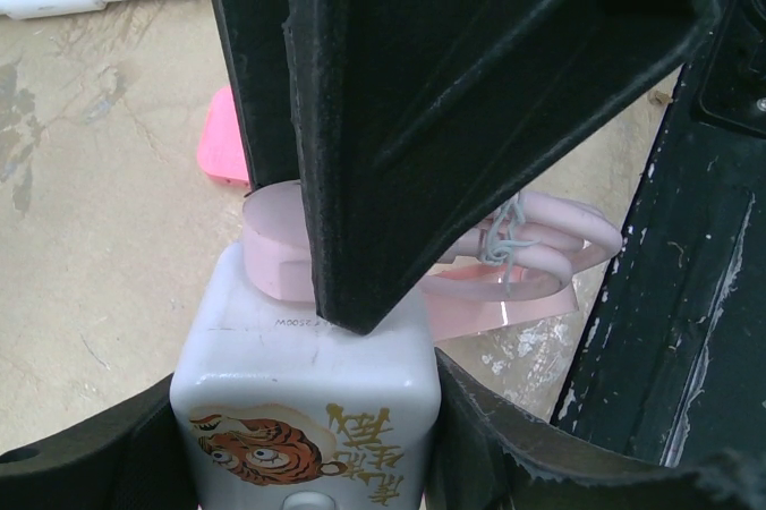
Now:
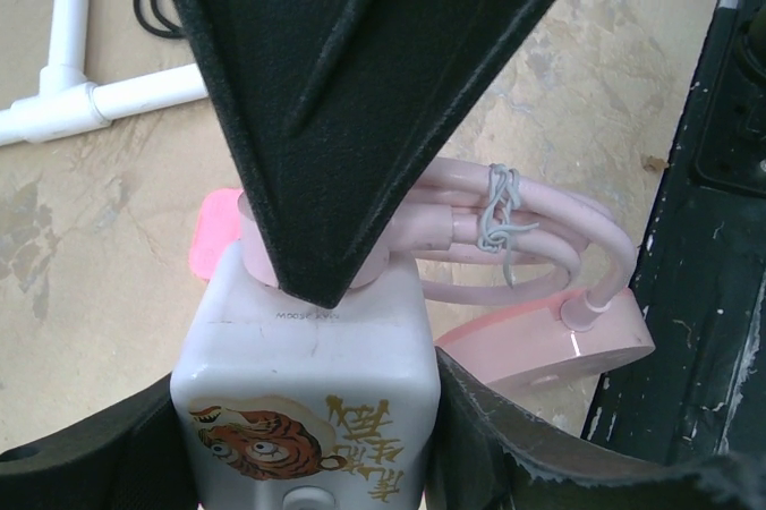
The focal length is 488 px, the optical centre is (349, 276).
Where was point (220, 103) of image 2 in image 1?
moved
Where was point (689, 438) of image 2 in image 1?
[674, 347]
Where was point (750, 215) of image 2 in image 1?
[741, 151]
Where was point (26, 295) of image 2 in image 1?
[5, 184]
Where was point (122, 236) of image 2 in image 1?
[118, 129]
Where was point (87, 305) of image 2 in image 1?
[77, 199]
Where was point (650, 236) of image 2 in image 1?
[652, 164]
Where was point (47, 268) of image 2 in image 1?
[29, 157]
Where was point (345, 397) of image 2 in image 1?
moved
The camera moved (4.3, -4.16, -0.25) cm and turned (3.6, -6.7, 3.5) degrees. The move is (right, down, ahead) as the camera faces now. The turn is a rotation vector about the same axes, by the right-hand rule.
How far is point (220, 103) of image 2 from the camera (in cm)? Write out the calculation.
Same point in image 1: it moved, so can't triangulate
Estimated depth ≈ 7.7 cm
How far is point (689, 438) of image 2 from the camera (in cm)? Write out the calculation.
Same point in image 1: (674, 347)
Lens distortion: small
Without the rotation = (674, 347) rotated by (-3.6, 6.7, -3.5) degrees = (773, 363)
Shift in x = 773 - 689 = 84 px
Pixels from centre = 773 - 349 = 424 px
Depth = (focal length * move right - pixels from centre * move ahead) / shift = (488 * 4.3 - 424 * (-0.25)) / 84 = (2098.4 - (-106)) / 84 = 2204.4 / 84 = 26.2 cm
